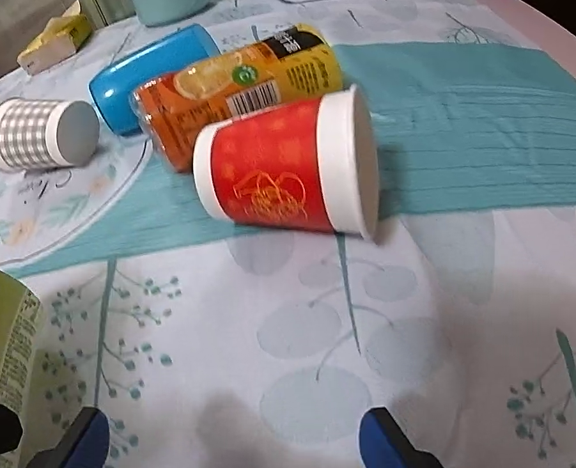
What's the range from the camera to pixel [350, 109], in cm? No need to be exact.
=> 15cm.
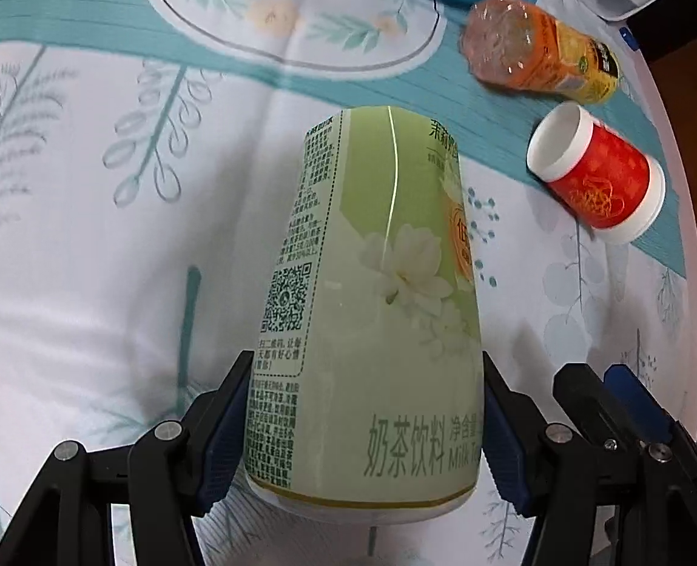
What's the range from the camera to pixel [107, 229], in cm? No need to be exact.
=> 12cm.
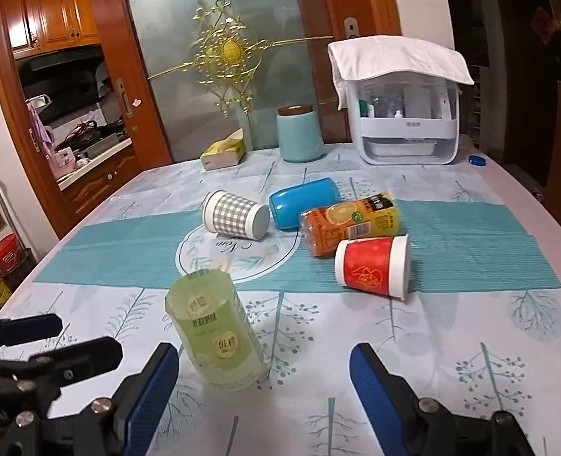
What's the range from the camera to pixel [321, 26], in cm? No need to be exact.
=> 68cm.
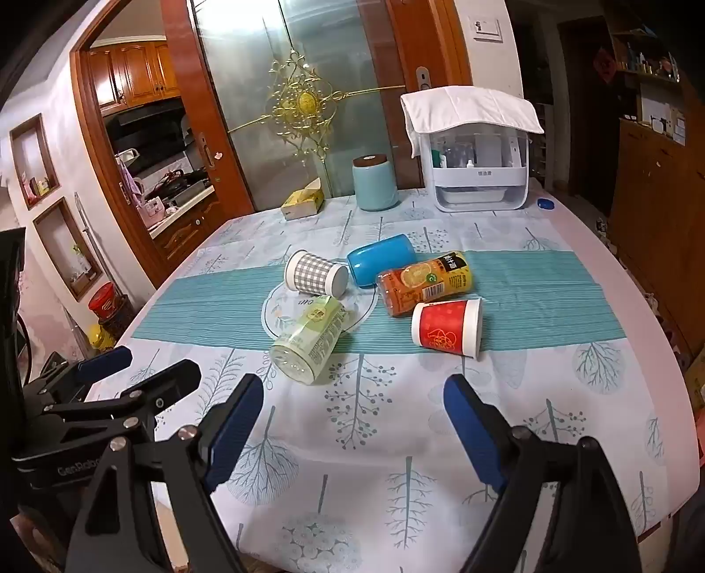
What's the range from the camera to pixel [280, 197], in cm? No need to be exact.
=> 88cm.
